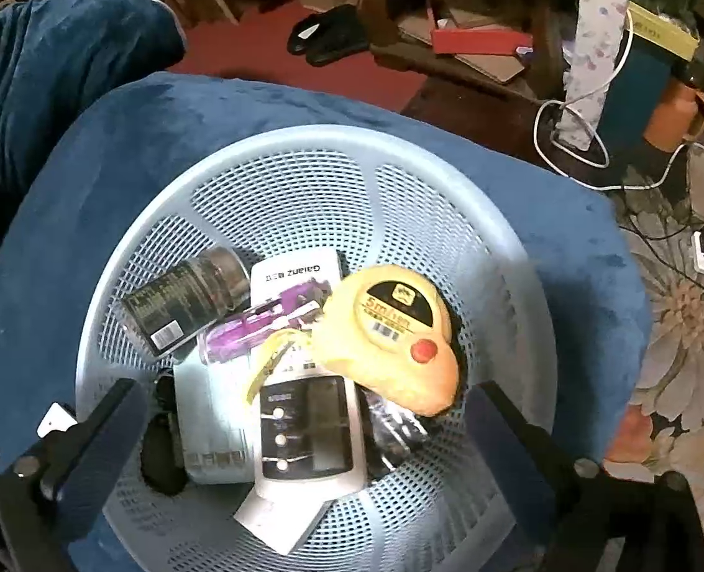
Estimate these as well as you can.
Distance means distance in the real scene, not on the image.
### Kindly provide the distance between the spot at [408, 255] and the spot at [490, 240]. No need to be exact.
3 in

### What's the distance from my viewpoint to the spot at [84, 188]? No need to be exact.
14 in

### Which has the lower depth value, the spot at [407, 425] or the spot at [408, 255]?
the spot at [407, 425]

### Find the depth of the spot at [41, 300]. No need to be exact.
13 in

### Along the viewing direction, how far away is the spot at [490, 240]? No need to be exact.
5 in

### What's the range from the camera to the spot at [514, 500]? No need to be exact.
3 in

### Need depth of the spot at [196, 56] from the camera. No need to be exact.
48 in

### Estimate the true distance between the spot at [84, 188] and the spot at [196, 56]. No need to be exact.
47 in

